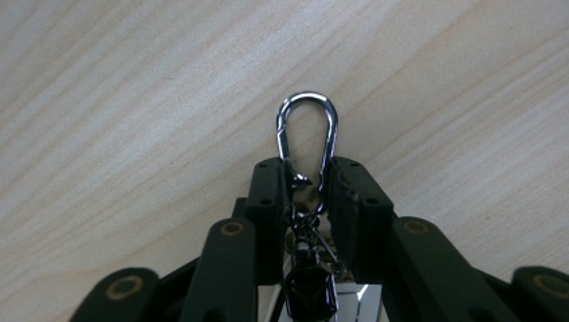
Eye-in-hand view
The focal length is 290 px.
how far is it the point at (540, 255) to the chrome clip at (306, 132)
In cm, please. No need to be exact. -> Roughly 11 cm in a straight line.
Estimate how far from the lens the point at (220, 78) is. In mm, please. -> Looks like 107 mm.
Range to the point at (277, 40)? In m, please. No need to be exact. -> I'd estimate 0.10 m.
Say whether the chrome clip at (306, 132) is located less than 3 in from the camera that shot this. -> No.
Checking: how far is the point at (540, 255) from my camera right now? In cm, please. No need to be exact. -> The depth is 12 cm.
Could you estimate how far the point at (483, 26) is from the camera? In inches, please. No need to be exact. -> Somewhere near 4 in.
